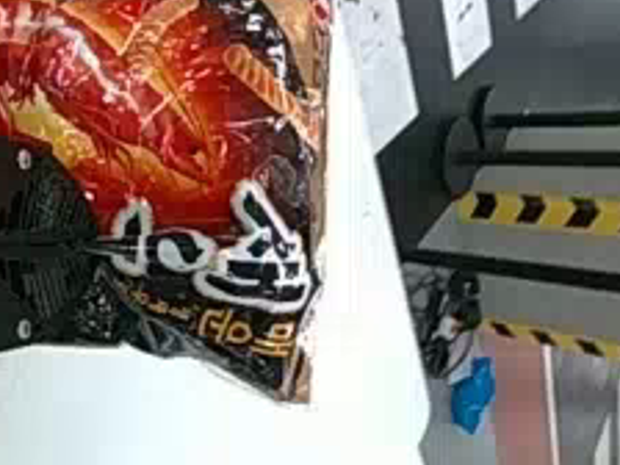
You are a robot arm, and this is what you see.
<question>What depth does the camera see point (491,87) at? I need it in m.</question>
<answer>2.69</answer>
<question>How far from the camera would you say point (391,170) is? I need it in m.</question>
<answer>2.14</answer>
<question>How much distance separates the camera from point (554,9)? I need it in m.</question>
<answer>3.30</answer>
<question>hey which is further back, point (424,280) or point (541,65)</question>
<answer>point (541,65)</answer>
